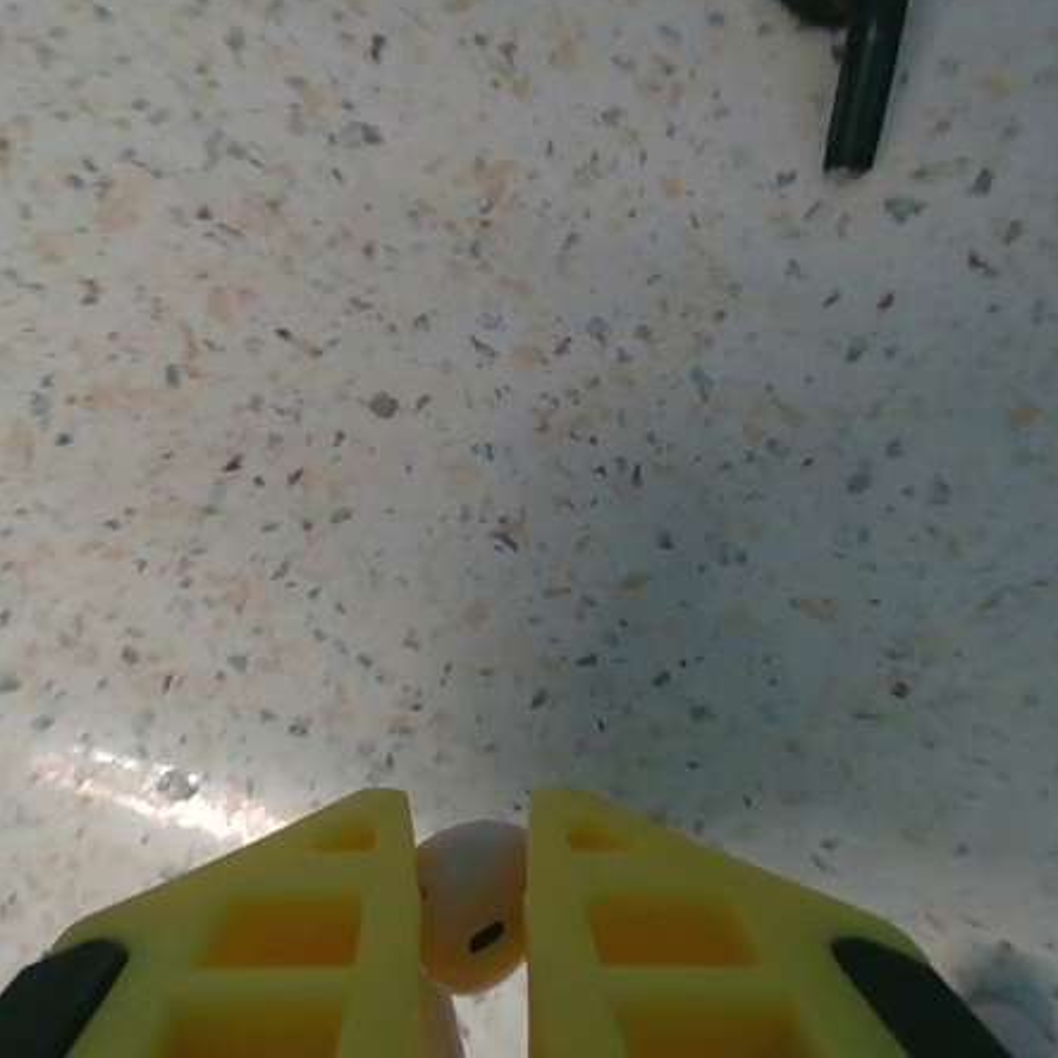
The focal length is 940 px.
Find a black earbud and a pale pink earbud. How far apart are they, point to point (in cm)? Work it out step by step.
Black earbud: at (846, 8), depth ≈ 11.0 cm
Pale pink earbud: at (471, 903), depth ≈ 9.0 cm
Offset across the image ≈ 10.7 cm
Depth offset = 11.0 - 9.0 = 2.0 cm
Total distance = √(offset across the image² + depth offset²) = √(10.7² + 2.0²) = 10.9 cm
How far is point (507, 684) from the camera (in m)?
0.126
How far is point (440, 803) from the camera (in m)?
0.128
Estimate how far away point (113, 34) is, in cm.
13.1
